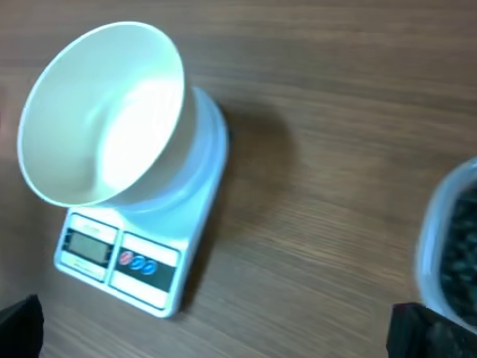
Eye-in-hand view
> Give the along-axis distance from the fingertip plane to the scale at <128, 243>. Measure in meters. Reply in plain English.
Along the tool axis, the scale at <128, 243> sits beyond the tool tip by 0.22 meters.
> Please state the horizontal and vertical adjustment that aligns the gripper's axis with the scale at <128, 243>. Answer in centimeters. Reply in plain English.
To line the gripper up with the scale at <128, 243> in its own frame, it should move 9 centimeters left and 13 centimeters down.
